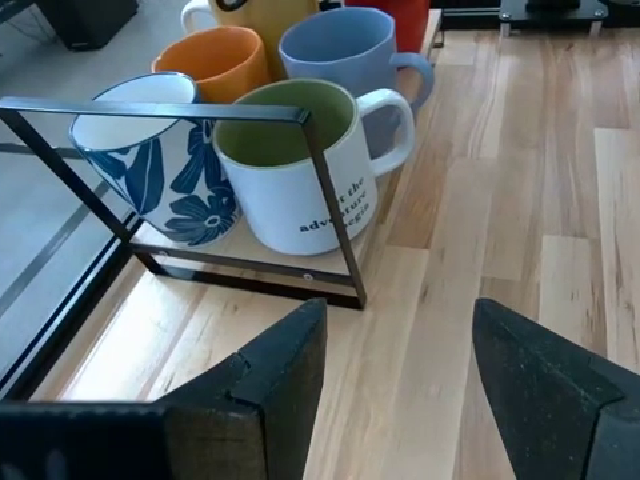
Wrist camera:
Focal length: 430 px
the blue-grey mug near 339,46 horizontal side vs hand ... left
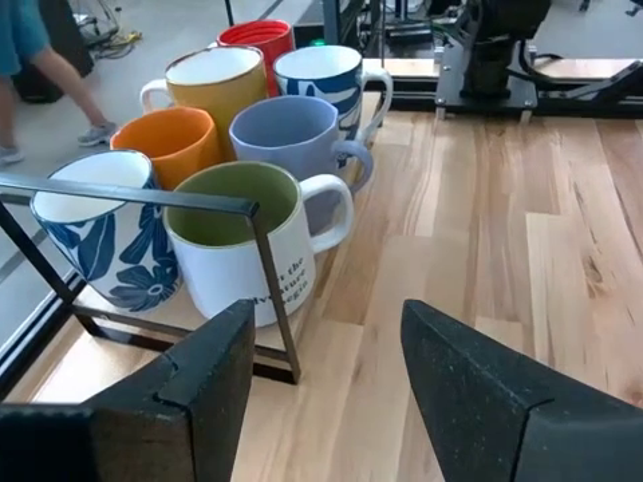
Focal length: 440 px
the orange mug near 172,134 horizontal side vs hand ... left
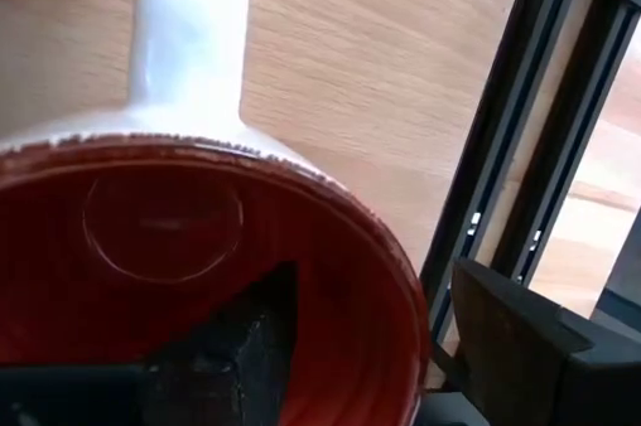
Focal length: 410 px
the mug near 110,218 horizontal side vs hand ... left
